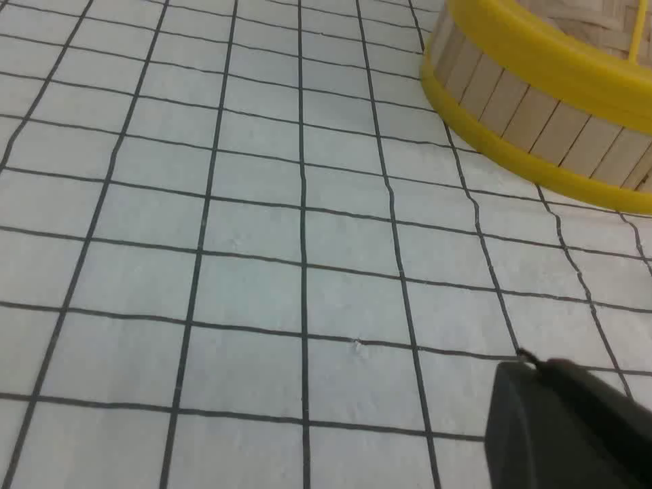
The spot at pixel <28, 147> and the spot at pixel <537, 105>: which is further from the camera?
The spot at pixel <537, 105>.
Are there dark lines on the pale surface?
Yes, dark lines cross the pale surface.
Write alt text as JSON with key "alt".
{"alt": "A pale surface with a grid of dark lines, a round yellow-rimmed object at the top right and a dark gripper part at the bottom right."}
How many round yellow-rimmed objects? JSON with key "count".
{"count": 1}
